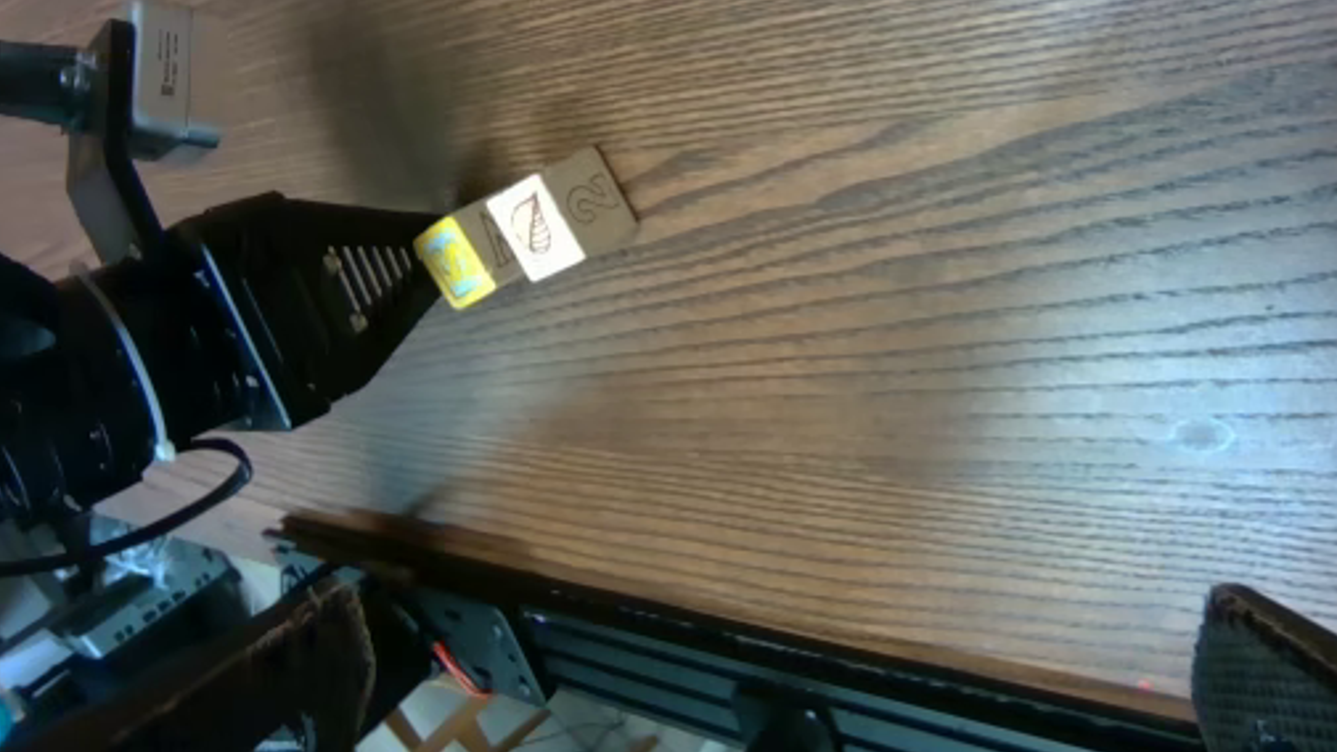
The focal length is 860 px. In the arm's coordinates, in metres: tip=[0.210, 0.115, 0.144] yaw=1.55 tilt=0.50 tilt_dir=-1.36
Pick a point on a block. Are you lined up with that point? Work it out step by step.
Block: pixel (562, 215)
Going straight down, the gripper lands at: (1071, 174)
Gap right in the picture ≈ -0.144 m
Gap up in the picture ≈ -0.033 m
Picture right, in the arm's axes = (cos(yaw), sin(yaw)) = (cos(1.55), sin(1.55)) = (0.021, 1.000)
Picture up, in the arm's axes = (-sin(yaw), cos(yaw)) = (-1.000, 0.021)
Move = gap right · picture right + gap up · picture up = -0.144 · (0.021, 1.000) + (-0.033) · (-1.000, 0.021) = (0.030, -0.145) m
Target = tip + move = (0.210, 0.115) + (0.030, -0.145) = (0.240, -0.030) m
Distance to move = √(0.030² + (-0.145)²) = 0.148 m
Lined up (within 0.02 m)? 0.148 ≥ 0.02, so no
